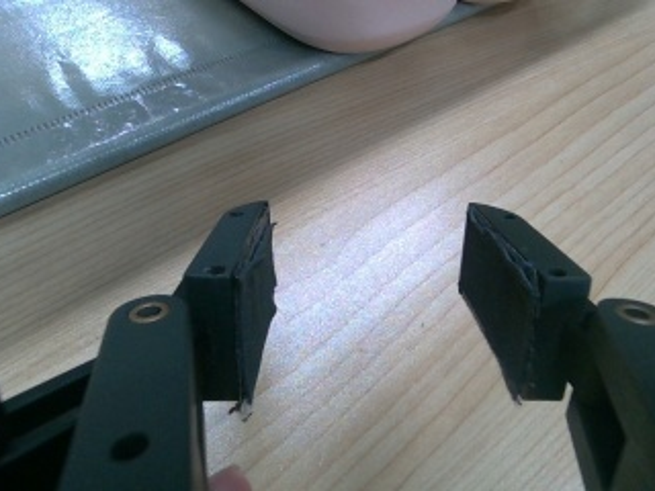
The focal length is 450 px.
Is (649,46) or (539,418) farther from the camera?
(649,46)

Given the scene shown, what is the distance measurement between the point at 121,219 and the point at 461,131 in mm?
144

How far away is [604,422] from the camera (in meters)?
0.07

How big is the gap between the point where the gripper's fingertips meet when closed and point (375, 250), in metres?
0.06

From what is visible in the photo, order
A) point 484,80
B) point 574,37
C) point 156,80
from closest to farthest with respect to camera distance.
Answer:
point 156,80, point 484,80, point 574,37

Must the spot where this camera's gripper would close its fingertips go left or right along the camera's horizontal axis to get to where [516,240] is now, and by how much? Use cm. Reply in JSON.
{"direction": "right", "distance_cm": 3.0}

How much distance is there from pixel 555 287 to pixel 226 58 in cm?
17.1

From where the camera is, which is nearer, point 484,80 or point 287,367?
point 287,367

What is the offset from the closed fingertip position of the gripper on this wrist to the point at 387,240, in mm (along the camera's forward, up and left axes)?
(57, -3, -15)

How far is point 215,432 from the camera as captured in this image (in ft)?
0.41

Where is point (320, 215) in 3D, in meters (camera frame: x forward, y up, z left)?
(0.166, 0.011, 0.003)

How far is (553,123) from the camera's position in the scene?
8.22 inches

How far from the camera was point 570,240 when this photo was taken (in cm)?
17.6

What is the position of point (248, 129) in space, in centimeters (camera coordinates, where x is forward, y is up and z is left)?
(18.1, 4.7, 3.2)

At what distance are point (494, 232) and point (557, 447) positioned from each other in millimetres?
87

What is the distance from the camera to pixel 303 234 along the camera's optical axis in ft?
0.53

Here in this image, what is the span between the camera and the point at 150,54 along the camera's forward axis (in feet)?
0.62

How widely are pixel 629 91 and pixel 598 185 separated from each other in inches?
3.07

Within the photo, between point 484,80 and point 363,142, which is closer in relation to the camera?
point 363,142

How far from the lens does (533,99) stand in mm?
216

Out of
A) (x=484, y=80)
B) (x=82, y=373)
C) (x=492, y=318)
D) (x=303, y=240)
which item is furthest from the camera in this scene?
(x=484, y=80)

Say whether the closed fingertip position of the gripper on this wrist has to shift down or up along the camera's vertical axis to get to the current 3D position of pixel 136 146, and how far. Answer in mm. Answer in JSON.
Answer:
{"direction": "up", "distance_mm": 32}

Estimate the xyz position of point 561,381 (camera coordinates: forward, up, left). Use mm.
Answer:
(80, -25, -43)

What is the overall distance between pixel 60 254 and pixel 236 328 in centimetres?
9.7

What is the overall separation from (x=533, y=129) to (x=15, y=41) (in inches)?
8.91

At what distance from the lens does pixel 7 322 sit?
5.24 inches

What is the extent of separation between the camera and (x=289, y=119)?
187 mm
